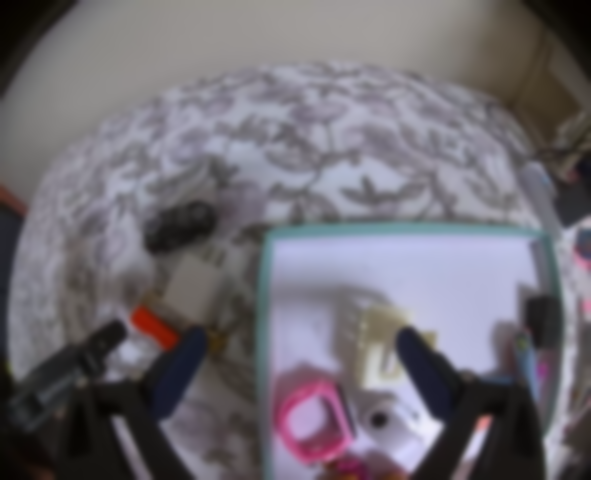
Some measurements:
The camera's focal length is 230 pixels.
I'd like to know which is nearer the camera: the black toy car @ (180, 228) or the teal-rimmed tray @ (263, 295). The teal-rimmed tray.
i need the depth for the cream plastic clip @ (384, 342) 4.7 inches.
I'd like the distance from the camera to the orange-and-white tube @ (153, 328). 5.6 inches.
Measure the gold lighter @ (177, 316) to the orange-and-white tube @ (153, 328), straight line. 1.0 inches.
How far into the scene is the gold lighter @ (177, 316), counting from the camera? 5.7 inches.
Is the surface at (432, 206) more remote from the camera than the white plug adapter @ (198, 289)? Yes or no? Yes.
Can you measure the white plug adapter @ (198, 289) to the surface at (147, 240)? 2.9 inches.
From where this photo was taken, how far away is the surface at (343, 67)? 10.1 inches.
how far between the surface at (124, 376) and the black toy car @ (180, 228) 6.2 inches.
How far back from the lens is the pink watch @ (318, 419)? 5.3 inches.
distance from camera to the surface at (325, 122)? 8.4 inches.
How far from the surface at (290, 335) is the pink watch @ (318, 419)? 2.6 inches.
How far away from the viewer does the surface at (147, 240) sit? 6.4 inches.
